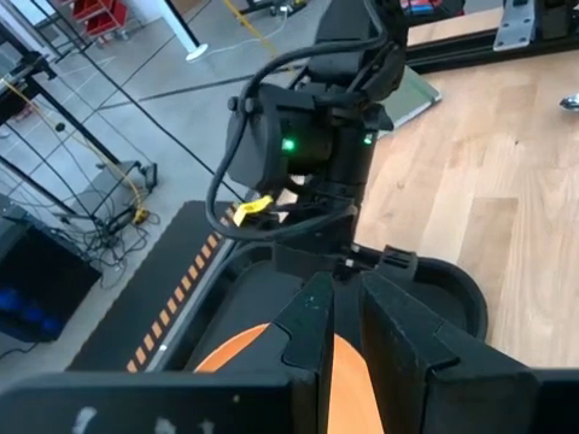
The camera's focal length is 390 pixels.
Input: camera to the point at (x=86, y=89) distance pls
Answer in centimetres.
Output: The camera is 504.7 cm from the point at (x=86, y=89).
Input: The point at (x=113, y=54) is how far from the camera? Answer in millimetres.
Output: Around 5825 mm.
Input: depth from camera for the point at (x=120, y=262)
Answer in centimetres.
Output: Roughly 249.5 cm.
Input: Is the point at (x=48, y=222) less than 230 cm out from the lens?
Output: No.
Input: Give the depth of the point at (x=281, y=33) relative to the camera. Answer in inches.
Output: Maybe 150.8 in.
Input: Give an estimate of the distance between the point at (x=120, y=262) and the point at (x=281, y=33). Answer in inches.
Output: approx 104.7 in
